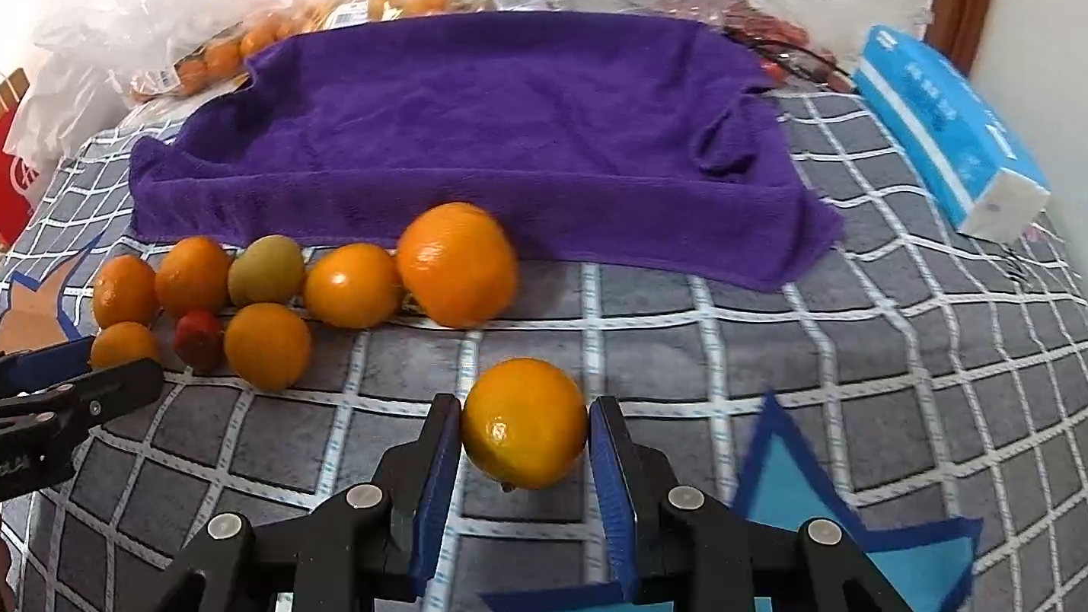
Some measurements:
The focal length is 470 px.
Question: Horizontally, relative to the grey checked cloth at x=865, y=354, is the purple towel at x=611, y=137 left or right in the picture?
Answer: Left.

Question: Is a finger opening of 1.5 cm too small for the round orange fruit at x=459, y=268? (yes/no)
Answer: Yes.

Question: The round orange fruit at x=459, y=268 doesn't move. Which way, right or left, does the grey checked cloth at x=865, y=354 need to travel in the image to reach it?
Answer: Left.

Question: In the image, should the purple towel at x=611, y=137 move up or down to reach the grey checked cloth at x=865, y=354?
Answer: Down.

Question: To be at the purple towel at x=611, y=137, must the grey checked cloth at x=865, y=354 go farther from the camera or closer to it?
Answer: Farther.

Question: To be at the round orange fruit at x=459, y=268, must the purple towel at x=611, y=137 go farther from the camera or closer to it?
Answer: Closer.

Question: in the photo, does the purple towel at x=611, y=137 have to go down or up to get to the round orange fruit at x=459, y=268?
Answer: Down.

